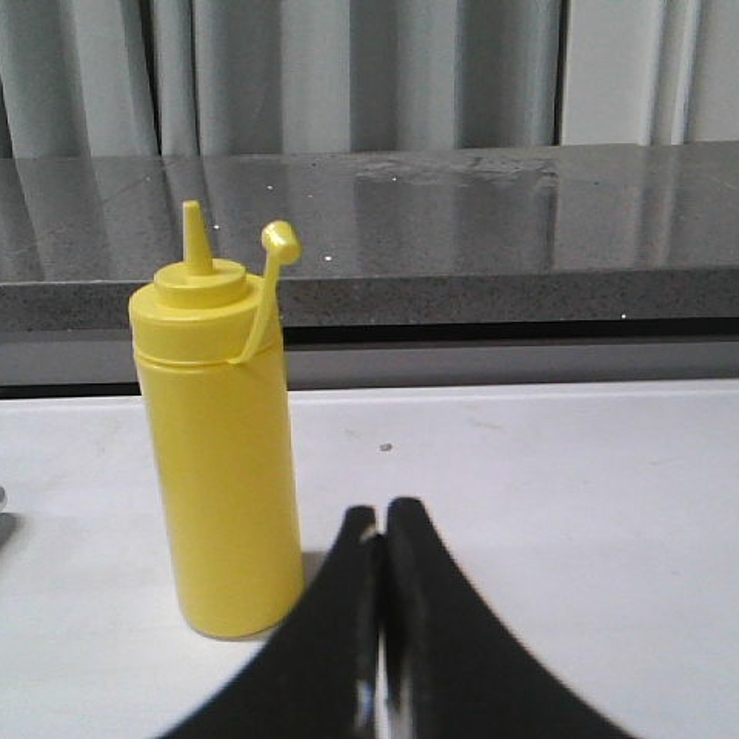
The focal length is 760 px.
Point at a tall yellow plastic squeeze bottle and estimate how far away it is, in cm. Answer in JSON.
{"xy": [205, 319], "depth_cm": 29.2}
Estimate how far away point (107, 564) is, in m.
0.417
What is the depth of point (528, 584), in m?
0.390
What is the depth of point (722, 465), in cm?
48.7
